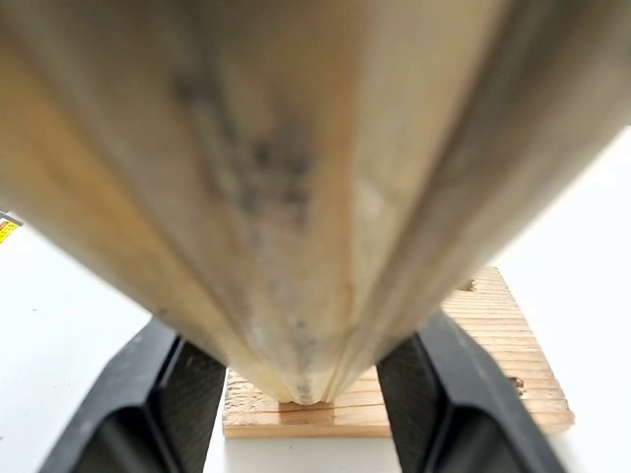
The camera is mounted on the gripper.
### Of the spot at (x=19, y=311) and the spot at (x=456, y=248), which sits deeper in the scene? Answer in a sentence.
Out of the spot at (x=19, y=311) and the spot at (x=456, y=248), the one further from the camera is the spot at (x=19, y=311).

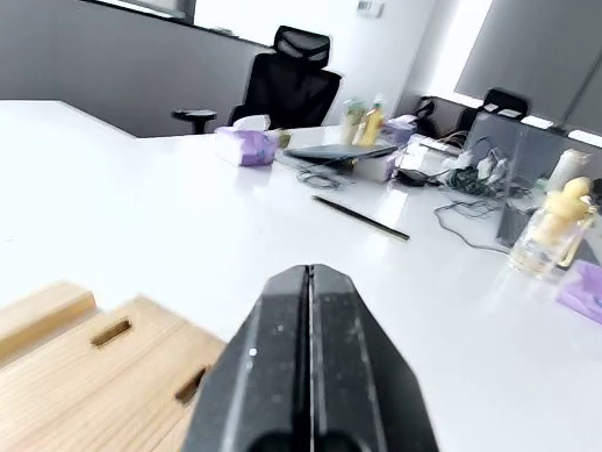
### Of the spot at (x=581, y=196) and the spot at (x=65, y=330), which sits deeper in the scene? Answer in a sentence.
Out of the spot at (x=581, y=196) and the spot at (x=65, y=330), the one further from the camera is the spot at (x=581, y=196).

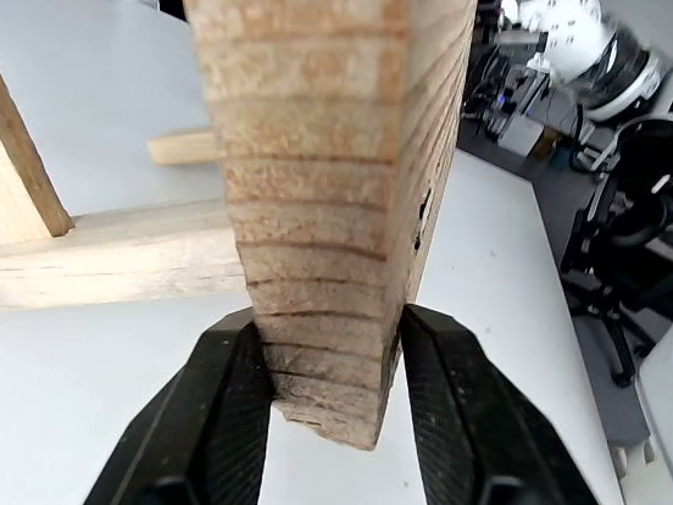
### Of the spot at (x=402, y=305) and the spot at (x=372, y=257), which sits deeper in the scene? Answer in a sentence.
Out of the spot at (x=402, y=305) and the spot at (x=372, y=257), the one further from the camera is the spot at (x=402, y=305).

